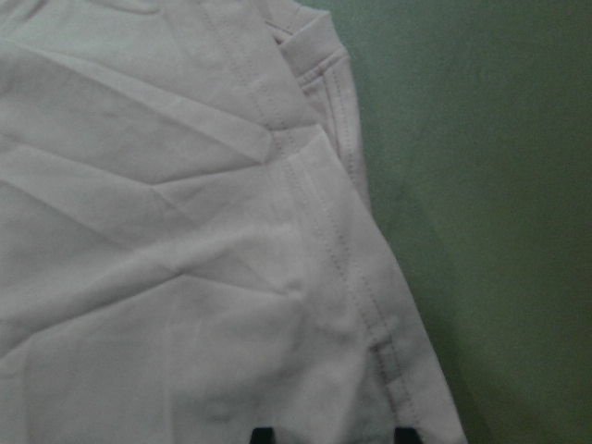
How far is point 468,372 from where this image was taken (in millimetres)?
152

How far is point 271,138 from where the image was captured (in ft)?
0.575

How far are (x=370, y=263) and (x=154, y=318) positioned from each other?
0.085 m

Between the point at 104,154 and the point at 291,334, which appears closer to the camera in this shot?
the point at 291,334

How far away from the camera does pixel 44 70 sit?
0.189 meters

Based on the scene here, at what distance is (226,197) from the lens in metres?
0.171

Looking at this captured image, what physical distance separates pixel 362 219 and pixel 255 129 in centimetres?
5.7

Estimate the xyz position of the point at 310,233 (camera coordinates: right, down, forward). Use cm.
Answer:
(0.5, 0.5, 16.6)

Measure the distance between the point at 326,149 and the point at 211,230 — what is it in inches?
2.23

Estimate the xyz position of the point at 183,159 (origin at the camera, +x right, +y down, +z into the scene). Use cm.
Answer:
(-4.7, -2.5, 17.6)

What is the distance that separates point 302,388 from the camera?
0.153 metres

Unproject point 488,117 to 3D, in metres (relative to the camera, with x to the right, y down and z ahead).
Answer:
(0.077, -0.042, 0.172)

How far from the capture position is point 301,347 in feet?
0.515

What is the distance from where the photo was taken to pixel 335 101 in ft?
0.582

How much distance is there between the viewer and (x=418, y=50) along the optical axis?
0.181 meters

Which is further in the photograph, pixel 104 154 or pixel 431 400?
pixel 104 154

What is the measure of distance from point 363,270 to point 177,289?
71 mm

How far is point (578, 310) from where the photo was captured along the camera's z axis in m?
0.154

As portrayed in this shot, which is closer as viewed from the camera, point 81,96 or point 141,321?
point 141,321

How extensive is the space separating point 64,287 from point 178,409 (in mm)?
65

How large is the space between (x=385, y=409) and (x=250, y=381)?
49mm
